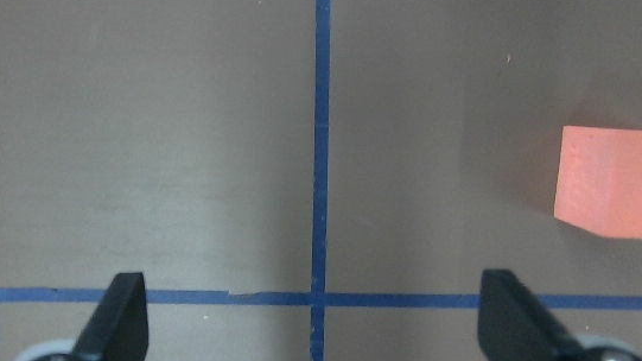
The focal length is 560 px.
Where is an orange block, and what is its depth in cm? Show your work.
Location: (598, 197)
Endpoints: (597, 234), (604, 128)
Span in pixels = √((604 − 597)² + (234 − 128)²) = 106 px
True span ≈ 6.4 cm
Depth = focal length × true span ÷ span in pixels = 560 × 6.4 ÷ 106 = 33.8 cm
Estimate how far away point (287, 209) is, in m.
0.389
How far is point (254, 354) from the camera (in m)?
0.398
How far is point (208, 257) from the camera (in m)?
0.393
